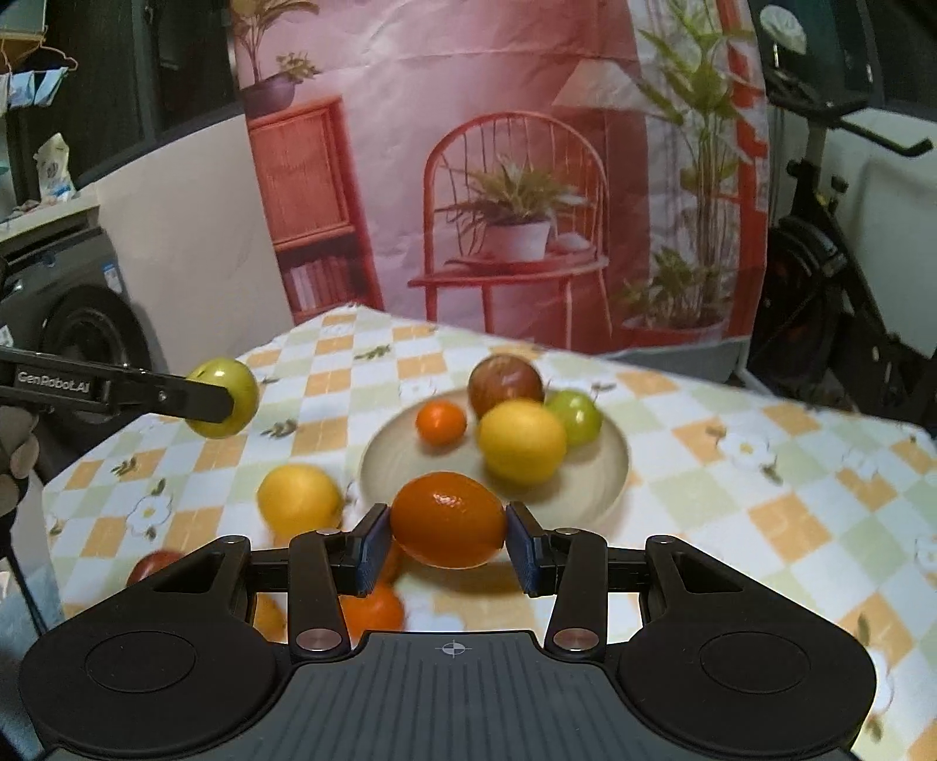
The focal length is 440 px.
How wide is the yellow lemon at (522, 442), for grasping purposes, in centimeters? Use a full sentence. The estimated width of the yellow lemon at (522, 442) is 6.2 cm.
distance from camera to the mandarin at (447, 521), in centimeters? Use a full sentence. In this image, the depth of the mandarin at (447, 521) is roughly 12.8 cm.
How far is the green apple at (574, 408) to the mandarin at (447, 521), in centimeters? Use a full sentence. The distance of the green apple at (574, 408) from the mandarin at (447, 521) is about 20.9 cm.
